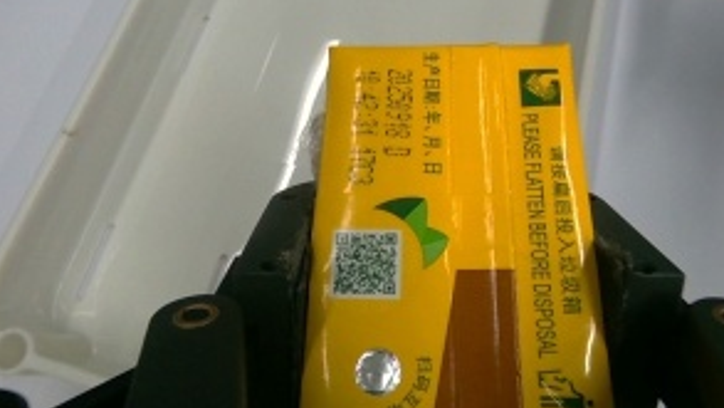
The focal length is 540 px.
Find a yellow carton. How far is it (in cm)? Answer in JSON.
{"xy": [455, 382], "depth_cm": 7.3}
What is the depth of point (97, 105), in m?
0.23
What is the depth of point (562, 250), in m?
0.08
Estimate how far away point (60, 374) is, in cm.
18.4
